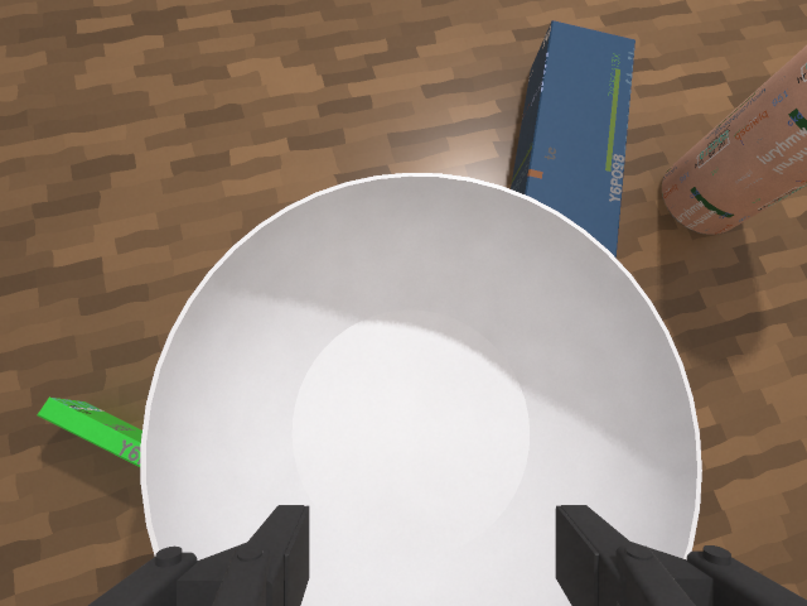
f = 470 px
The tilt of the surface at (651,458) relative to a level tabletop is 76 deg.
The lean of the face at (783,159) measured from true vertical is 0 deg.
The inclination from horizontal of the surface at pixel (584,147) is 0 deg.
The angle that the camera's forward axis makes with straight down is 17 deg.
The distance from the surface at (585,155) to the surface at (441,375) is 0.142 m.
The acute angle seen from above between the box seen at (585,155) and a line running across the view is 78 deg.
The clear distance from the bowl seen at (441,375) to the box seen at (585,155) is 0.013 m.
